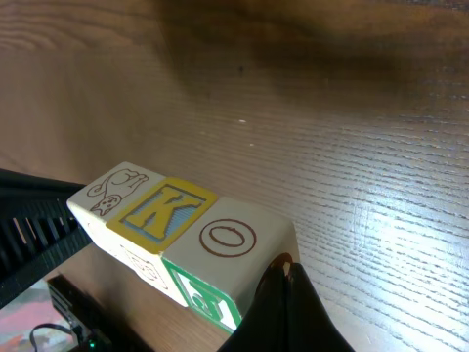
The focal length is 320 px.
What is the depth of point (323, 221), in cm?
20.3
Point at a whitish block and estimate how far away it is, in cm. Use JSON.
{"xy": [219, 257], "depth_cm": 9.2}
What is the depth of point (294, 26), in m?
0.182
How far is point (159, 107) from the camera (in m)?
0.274
